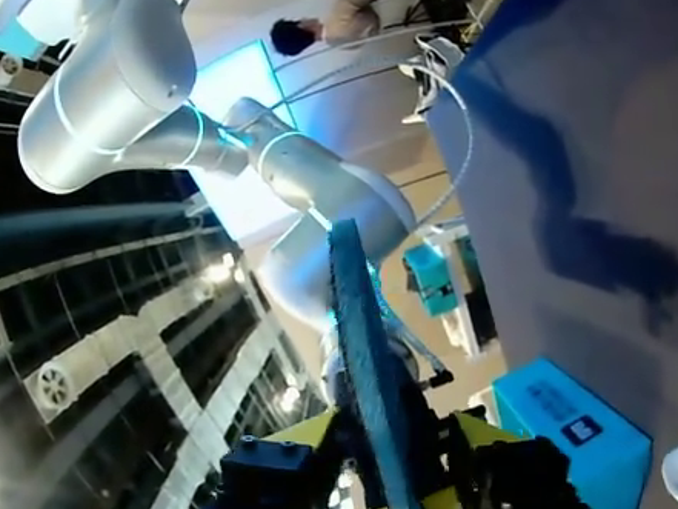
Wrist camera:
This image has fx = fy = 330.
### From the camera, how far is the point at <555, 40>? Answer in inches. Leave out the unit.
10

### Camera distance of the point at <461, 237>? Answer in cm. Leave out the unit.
160

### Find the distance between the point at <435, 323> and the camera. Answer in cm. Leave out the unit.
253

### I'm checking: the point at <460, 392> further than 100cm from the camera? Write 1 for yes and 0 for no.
1

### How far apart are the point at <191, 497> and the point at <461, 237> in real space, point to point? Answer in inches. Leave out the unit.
221

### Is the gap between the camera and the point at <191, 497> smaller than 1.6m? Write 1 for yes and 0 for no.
0

